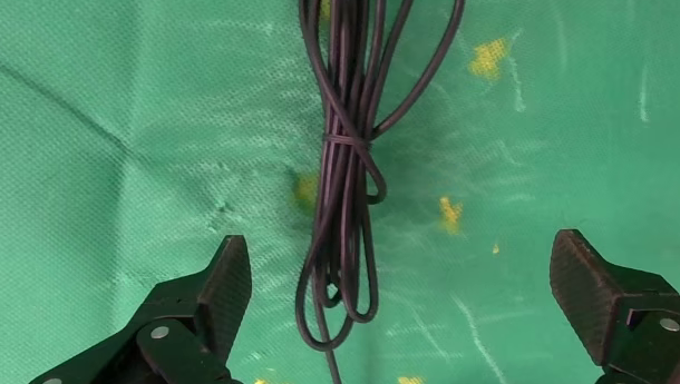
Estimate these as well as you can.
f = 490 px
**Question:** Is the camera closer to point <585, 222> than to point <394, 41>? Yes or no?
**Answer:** No.

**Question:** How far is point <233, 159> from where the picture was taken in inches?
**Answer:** About 6.4 inches.

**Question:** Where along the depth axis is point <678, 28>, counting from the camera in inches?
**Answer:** About 7.1 inches.

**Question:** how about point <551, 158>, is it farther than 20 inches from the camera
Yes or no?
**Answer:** No.

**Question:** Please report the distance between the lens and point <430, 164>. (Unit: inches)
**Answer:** About 7.0 inches.

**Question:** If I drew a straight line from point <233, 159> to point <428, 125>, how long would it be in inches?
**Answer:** About 2.7 inches.

